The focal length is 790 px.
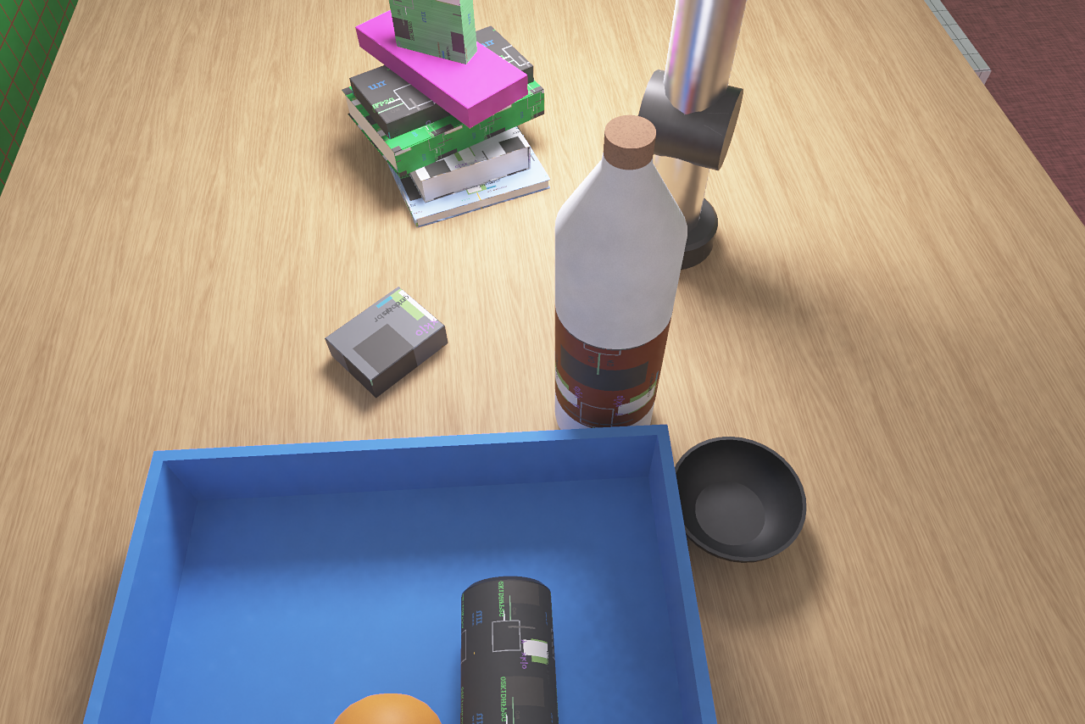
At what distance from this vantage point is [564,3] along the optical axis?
1.090 meters

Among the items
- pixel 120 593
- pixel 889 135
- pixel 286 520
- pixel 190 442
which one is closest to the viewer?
pixel 120 593

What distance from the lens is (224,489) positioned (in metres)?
0.650

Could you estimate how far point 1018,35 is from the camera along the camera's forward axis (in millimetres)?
2464

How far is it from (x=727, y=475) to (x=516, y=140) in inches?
16.92

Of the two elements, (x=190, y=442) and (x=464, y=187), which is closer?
(x=190, y=442)

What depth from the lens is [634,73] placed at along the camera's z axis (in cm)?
99.8

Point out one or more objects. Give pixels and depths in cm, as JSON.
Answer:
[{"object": "box", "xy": [446, 77], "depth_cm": 79.5}, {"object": "bottle", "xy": [615, 283], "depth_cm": 50.3}]

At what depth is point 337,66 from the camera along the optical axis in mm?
1015

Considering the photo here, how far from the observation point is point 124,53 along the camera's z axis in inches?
40.81

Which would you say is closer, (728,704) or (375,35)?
(728,704)

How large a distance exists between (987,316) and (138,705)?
2.630 ft

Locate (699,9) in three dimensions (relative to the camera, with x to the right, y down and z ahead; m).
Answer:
(0.121, -0.272, 0.607)

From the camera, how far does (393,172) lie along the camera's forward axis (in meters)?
0.880

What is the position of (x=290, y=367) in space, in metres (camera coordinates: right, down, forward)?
(-0.239, 0.005, 0.745)

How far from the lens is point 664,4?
1086 mm

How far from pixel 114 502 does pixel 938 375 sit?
2.433 ft

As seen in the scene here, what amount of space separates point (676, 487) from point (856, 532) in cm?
17.3
